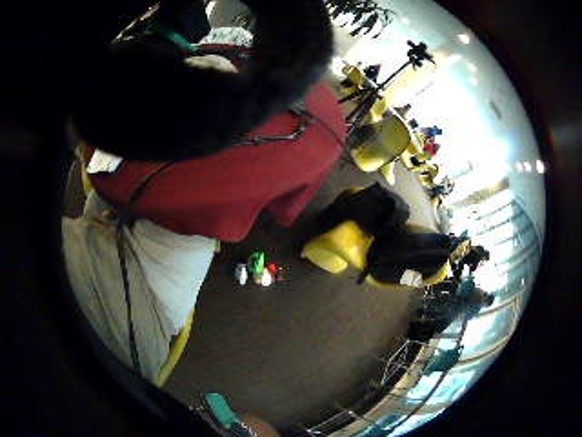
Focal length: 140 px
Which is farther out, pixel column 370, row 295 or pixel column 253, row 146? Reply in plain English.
Pixel column 370, row 295, by depth.
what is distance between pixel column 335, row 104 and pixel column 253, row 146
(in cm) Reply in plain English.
~40.7 cm
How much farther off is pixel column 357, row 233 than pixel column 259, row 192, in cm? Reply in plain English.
51.1 cm more distance.
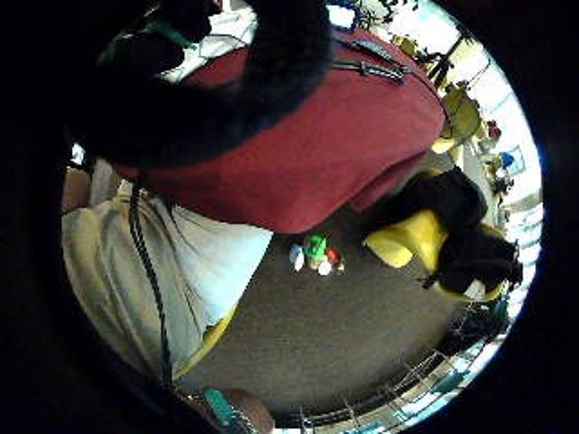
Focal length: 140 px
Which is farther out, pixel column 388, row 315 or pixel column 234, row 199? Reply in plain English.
Pixel column 388, row 315, by depth.
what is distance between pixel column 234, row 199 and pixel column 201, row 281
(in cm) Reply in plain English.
~22.1 cm
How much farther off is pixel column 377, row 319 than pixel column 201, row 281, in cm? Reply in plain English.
53.4 cm more distance.
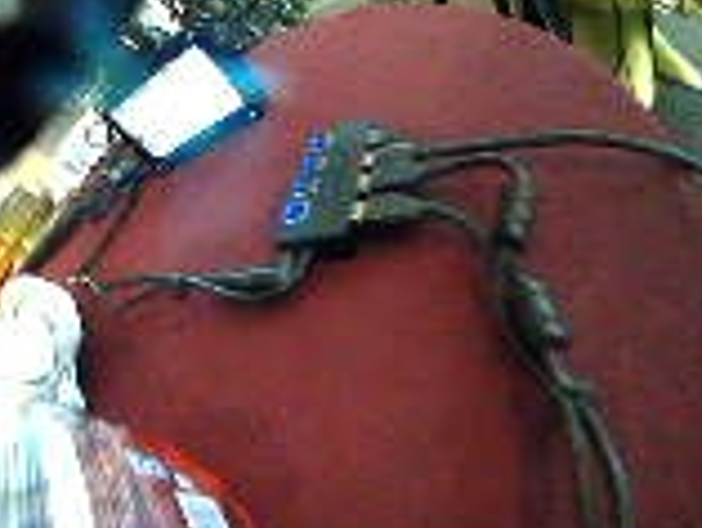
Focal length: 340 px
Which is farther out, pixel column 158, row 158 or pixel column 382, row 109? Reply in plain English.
Pixel column 158, row 158, by depth.
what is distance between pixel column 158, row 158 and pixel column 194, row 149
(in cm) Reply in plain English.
~3.6 cm
